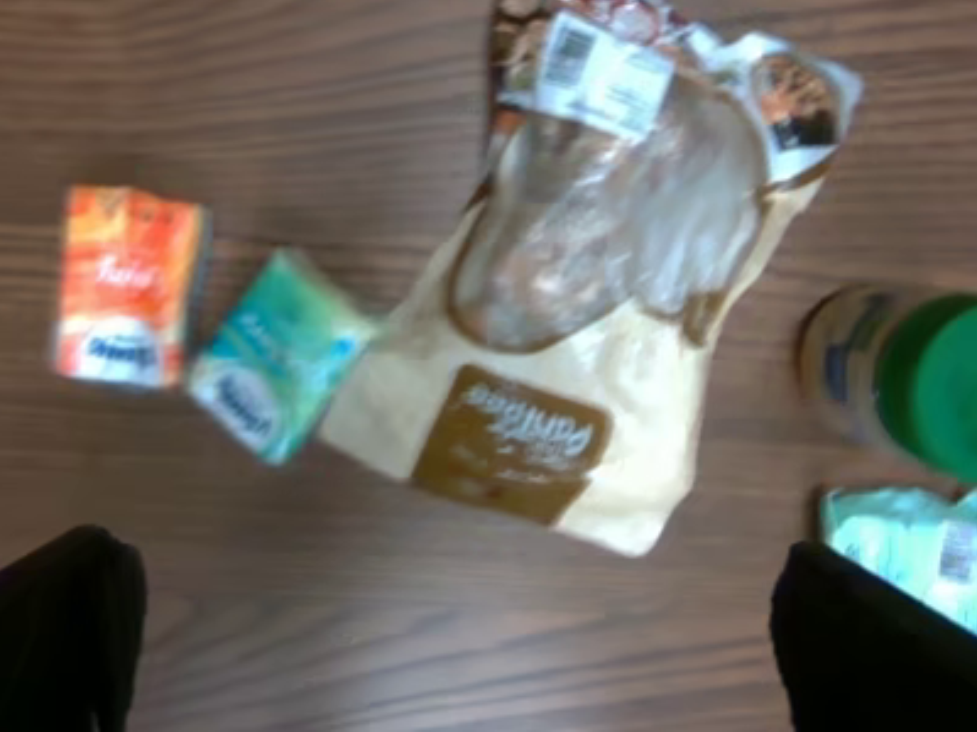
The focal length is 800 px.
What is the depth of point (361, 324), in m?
0.308
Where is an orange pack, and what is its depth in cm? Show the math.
Position in the image: (135, 246)
Opposite edges: (116, 383), (141, 191)
Size in pixels = √((141 - 116)² + (383 - 191)²) = 194 px
Physical size ≈ 7.7 cm
Depth = focal length × physical size / size in pixels = 800 × 7.7 / 194 = 31.8 cm
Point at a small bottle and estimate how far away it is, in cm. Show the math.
Position in the image: (946, 373)
Opposite edges: (933, 467), (959, 295)
Size in pixels = √((959 - 933)² + (467 - 295)²) = 174 px
Physical size ≈ 6.0 cm
Depth = focal length × physical size / size in pixels = 800 × 6.0 / 174 = 27.6 cm
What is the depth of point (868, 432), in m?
0.308
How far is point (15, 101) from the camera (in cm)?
33.1
